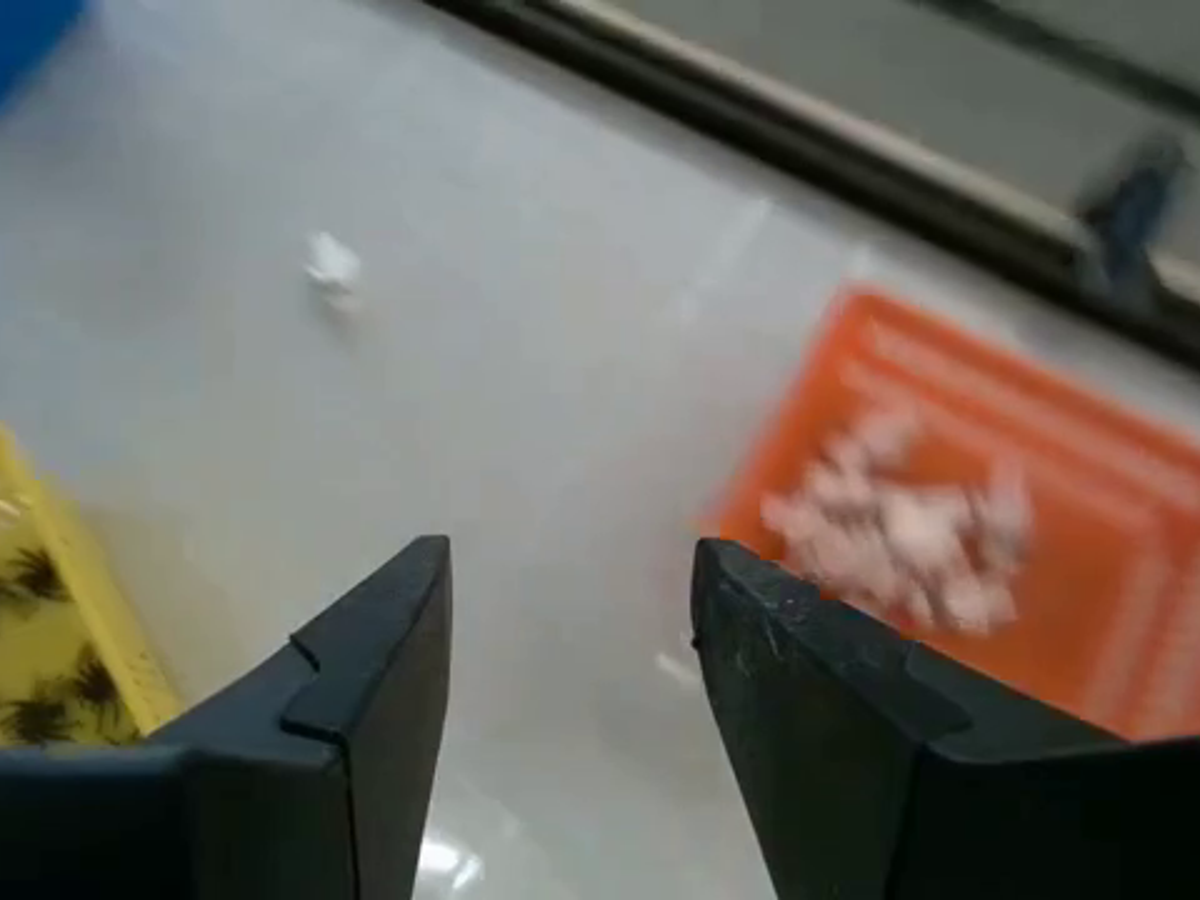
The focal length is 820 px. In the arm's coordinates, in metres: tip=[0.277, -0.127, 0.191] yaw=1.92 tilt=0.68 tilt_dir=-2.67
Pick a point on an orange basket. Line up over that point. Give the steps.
Orange basket: pixel (1021, 541)
Spot straight below the gripper: (599, 668)
Gap right in the image ≈ 0.155 m
Gap up in the image ≈ 0.044 m
Image right, in the arm's axes = (cos(yaw), sin(yaw)) = (cos(1.92), sin(1.92)) = (-0.342, 0.940)
Image up, in the arm's axes = (-sin(yaw), cos(yaw)) = (-0.940, -0.342)
Move = gap right × image right + gap up × image up = 0.155 × (-0.342, 0.940) + 0.044 × (-0.940, -0.342) = (-0.094, 0.131) m
Target = tip + move = (0.277, -0.127) + (-0.094, 0.131) = (0.183, 0.004) m
Distance to move = √((-0.094)² + 0.131²) = 0.161 m
Lined up before the move (within 0.02 m)? 0.161 ≥ 0.02, so no
